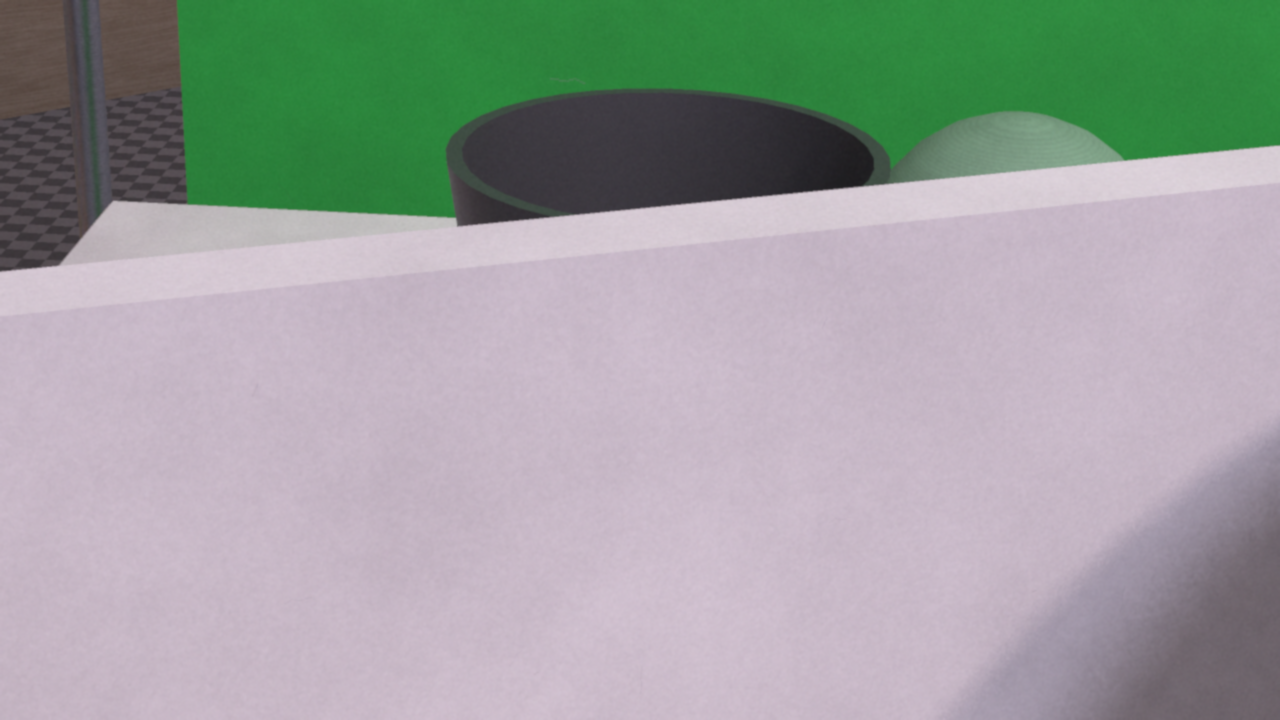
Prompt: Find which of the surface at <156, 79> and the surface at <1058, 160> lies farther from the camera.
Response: The surface at <156, 79>

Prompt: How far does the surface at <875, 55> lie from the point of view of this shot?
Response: 28.7 inches

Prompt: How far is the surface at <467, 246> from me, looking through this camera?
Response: 10.7 inches

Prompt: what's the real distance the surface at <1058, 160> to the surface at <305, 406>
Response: 10.3 inches

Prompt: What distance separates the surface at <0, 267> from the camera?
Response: 113.5 inches

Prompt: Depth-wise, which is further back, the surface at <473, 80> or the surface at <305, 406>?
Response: The surface at <473, 80>

